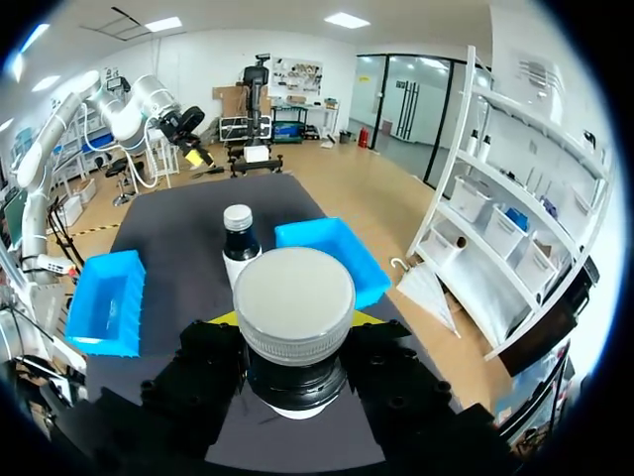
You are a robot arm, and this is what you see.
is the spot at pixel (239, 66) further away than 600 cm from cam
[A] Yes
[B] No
B
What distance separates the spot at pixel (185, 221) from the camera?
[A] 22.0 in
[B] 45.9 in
A
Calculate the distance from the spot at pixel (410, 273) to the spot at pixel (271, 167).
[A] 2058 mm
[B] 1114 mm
A
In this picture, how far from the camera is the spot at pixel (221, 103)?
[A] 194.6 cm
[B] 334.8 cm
B
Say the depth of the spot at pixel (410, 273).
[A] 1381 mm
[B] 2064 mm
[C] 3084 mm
A
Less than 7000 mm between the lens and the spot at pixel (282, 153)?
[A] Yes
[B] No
A
